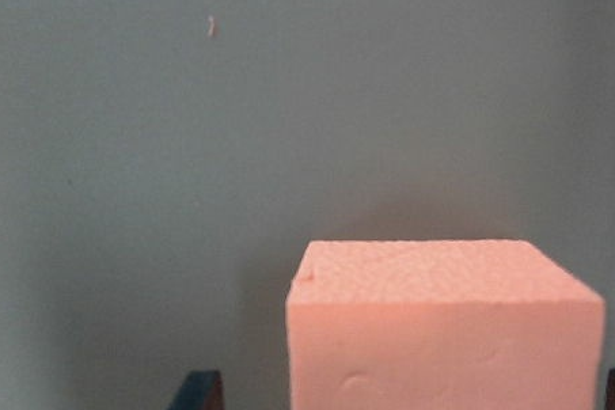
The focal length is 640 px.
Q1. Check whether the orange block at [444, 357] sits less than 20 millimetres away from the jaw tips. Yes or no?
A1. No.

